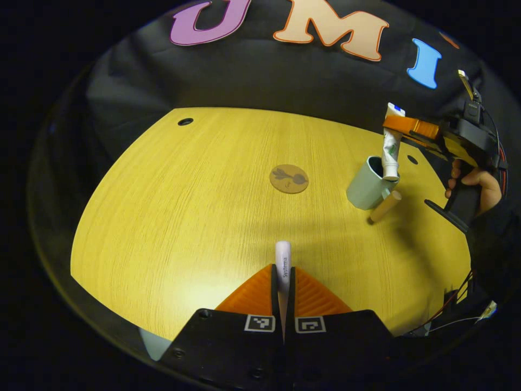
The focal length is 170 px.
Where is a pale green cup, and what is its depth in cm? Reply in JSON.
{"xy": [368, 185], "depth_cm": 27.9}
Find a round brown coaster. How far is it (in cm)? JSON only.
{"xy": [288, 178], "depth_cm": 35.3}
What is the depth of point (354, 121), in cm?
56.9
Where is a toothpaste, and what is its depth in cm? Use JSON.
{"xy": [391, 147], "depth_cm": 22.3}
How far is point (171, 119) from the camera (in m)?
0.46
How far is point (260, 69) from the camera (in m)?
0.40
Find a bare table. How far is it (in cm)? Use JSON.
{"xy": [183, 216], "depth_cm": 25.8}
